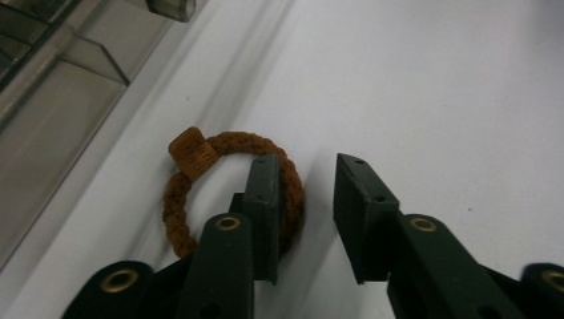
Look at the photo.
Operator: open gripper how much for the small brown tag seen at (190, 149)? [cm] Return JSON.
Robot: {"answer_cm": 1.3}
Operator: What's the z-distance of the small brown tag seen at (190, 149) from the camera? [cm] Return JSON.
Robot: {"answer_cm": 10.4}
